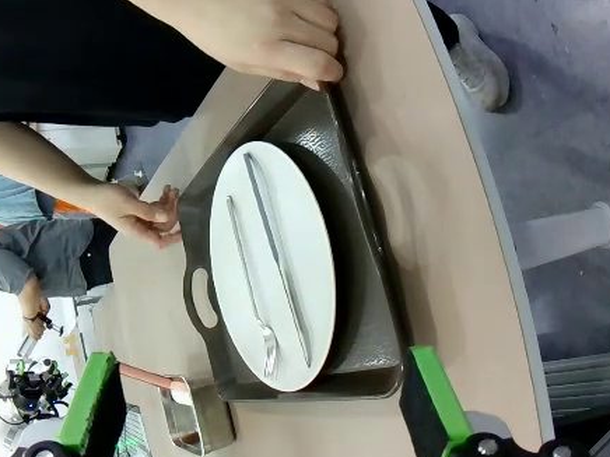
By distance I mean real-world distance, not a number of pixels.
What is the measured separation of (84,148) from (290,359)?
4.14m

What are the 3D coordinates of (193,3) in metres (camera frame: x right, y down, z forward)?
(-0.087, -0.180, 0.371)

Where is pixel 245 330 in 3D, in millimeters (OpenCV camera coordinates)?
(-68, 118, 576)

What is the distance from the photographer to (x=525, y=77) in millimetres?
1141

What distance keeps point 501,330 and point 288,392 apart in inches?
10.58

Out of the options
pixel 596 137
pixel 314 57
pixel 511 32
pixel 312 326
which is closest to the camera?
pixel 314 57

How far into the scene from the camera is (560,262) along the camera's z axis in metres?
1.13

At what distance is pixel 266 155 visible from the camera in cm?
48.7

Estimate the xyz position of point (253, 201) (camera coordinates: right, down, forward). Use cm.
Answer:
(-5.4, -2.8, 53.4)

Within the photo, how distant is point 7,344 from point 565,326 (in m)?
3.98

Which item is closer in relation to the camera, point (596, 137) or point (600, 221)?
point (600, 221)

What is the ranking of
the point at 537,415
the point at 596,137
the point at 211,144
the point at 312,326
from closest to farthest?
the point at 537,415
the point at 312,326
the point at 211,144
the point at 596,137

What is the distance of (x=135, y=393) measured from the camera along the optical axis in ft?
4.12

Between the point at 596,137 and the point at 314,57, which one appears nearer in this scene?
the point at 314,57

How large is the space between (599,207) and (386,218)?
54.4 cm

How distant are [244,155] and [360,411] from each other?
0.928ft

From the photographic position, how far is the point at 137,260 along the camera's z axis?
105.5cm

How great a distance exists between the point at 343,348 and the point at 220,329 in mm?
278

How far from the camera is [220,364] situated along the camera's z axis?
0.68m

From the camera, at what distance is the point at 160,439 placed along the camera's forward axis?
1.09m

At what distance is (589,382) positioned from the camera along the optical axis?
0.86 metres

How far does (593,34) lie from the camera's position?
96.5cm
